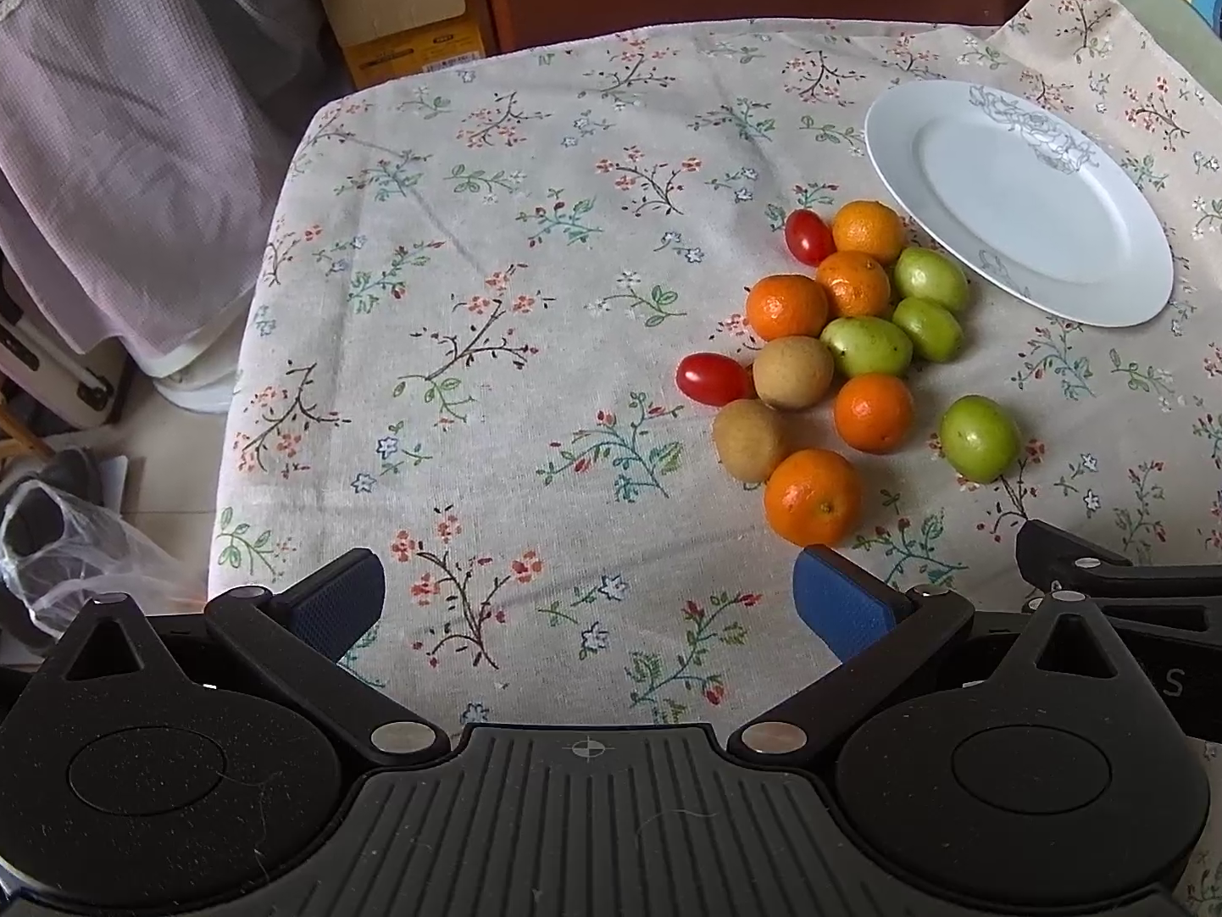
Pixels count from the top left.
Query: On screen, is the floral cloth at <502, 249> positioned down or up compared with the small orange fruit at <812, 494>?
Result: up
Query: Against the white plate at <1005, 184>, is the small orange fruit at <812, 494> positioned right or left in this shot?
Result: left
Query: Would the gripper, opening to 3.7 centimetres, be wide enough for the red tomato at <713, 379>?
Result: yes
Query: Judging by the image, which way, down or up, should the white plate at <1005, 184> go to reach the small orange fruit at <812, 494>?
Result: down
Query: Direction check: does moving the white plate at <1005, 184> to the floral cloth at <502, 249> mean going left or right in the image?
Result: left
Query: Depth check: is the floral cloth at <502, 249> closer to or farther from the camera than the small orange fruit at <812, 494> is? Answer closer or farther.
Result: farther
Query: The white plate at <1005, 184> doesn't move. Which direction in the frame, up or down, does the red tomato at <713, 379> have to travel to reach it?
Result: up
